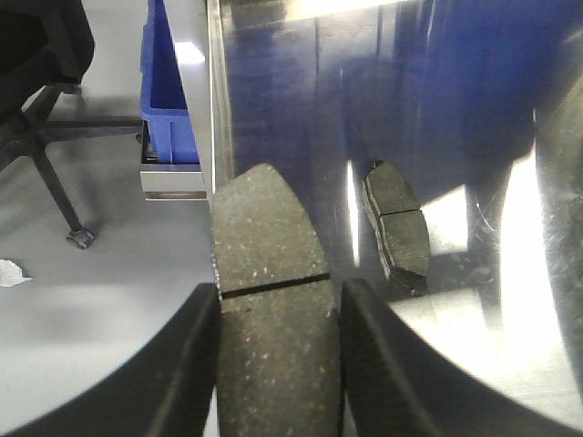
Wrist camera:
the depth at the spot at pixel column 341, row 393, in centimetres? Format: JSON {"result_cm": 11.3}
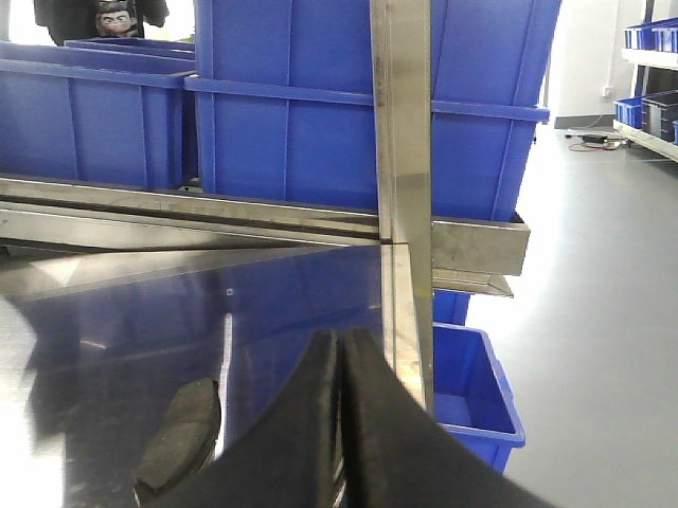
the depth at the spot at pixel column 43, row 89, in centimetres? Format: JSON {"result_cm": 70.6}
